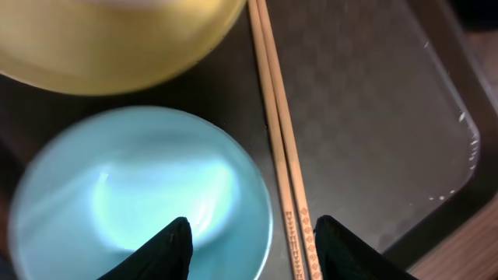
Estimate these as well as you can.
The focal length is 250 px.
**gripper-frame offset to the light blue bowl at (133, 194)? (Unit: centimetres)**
left 7.3 / down 2.8 / forward 5.6

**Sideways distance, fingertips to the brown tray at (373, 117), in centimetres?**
right 8.9

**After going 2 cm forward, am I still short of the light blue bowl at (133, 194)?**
yes

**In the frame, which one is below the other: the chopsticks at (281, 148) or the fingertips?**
the fingertips

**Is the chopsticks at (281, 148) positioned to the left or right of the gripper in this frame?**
right

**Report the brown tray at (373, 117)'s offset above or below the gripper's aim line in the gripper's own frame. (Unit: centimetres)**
up 0.8

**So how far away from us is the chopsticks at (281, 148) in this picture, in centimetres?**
17.0

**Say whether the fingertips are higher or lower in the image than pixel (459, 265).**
higher

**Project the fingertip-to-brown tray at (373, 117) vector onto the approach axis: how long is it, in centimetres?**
9.8

